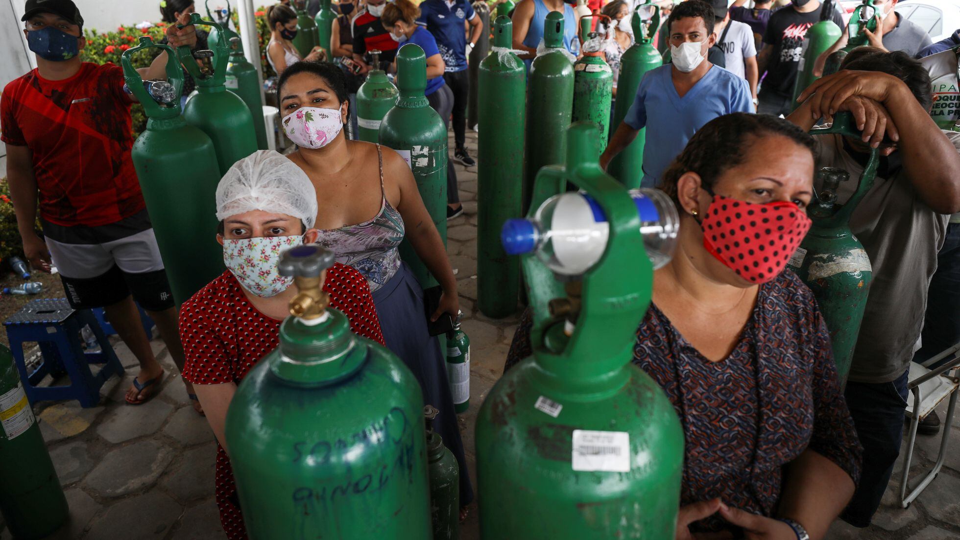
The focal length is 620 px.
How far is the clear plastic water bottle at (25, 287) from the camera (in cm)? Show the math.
Edge pixels: (3, 289), (43, 287)
Actual size ≈ 28.7 cm
Size in pixels = √((43 - 3)² + (289 - 287)²) = 40 px
Depth = focal length · actual size / size in pixels = 620 · 28.7 / 40 = 444.9 cm
